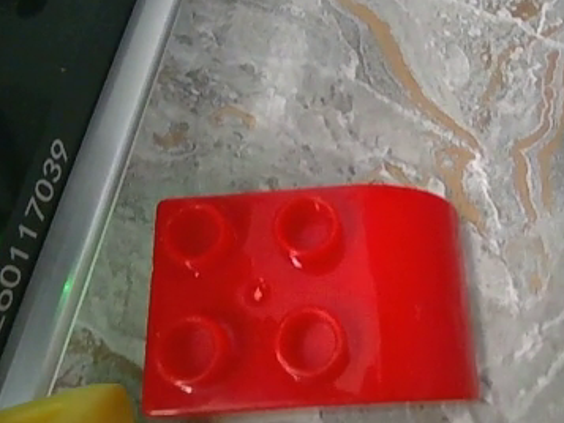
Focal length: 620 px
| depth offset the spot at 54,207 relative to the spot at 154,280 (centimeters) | 2.9 |
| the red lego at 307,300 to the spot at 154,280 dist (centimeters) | 2.3 |
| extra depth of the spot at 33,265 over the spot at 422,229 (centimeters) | 2.7 |
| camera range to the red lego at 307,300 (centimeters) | 8.8 |
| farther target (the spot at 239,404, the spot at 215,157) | spot at 215,157 |
